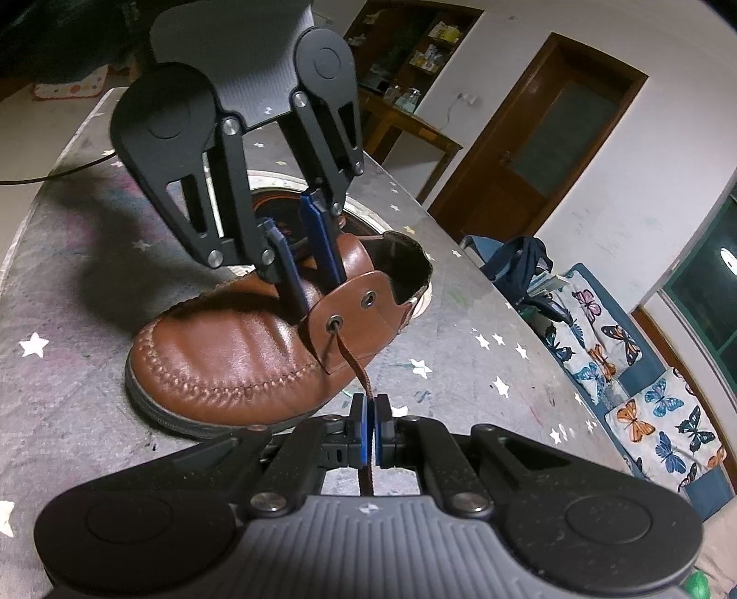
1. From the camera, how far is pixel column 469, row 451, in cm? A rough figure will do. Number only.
9
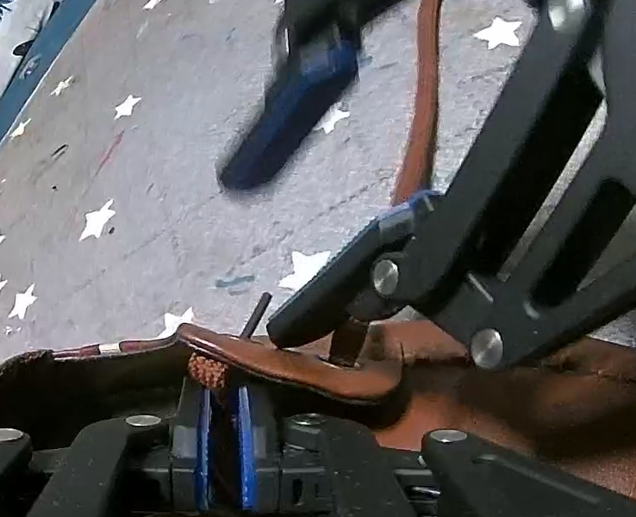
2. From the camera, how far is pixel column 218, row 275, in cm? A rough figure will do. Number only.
28
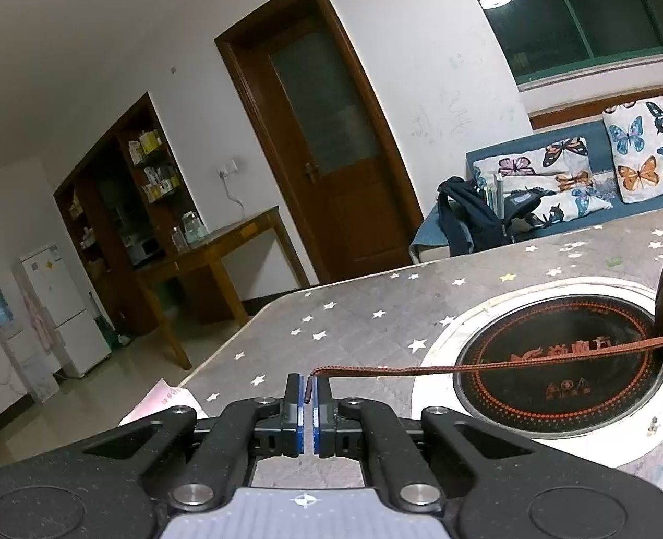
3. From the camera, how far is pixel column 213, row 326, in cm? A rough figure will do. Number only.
326
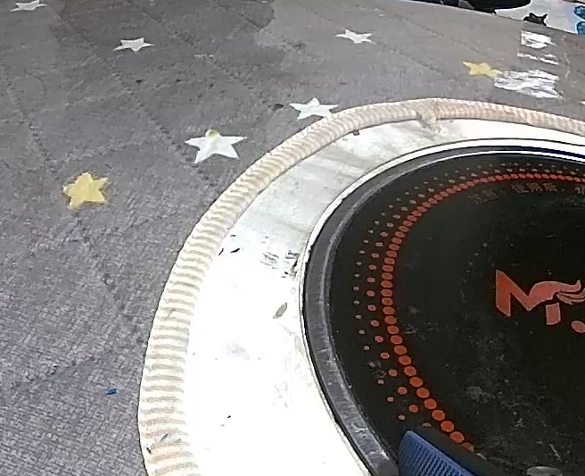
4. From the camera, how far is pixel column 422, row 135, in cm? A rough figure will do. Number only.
29
